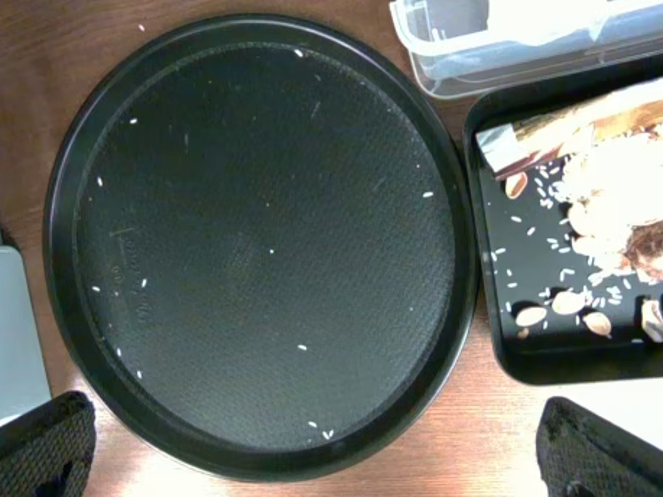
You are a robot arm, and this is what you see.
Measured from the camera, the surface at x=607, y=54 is 11.4 in away.
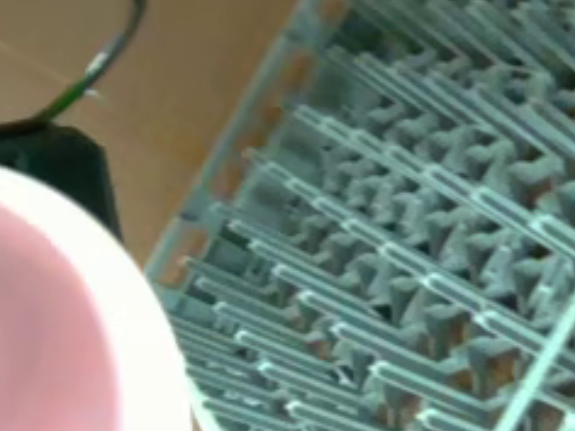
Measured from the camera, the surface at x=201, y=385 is 24.6 in away.
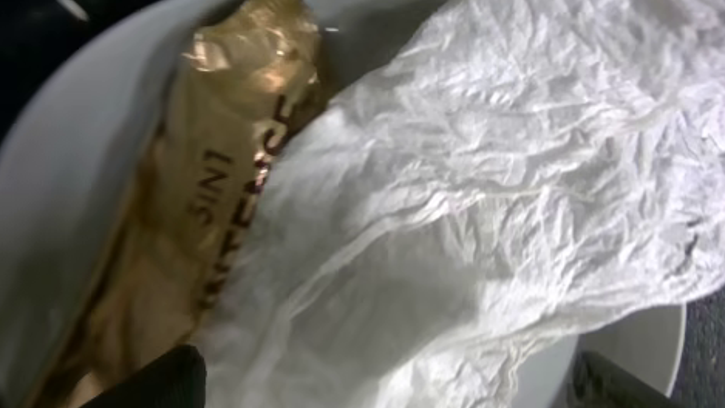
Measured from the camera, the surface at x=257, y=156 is 4.5 in away.
